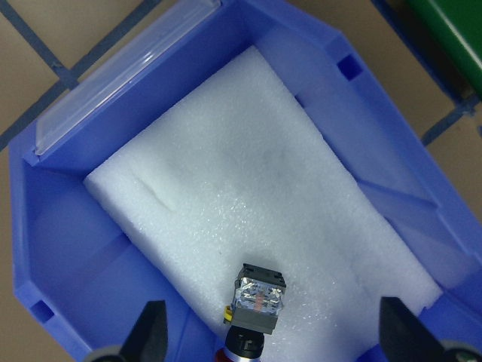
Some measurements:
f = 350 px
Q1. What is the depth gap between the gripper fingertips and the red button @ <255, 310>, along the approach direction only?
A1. 8.9 centimeters

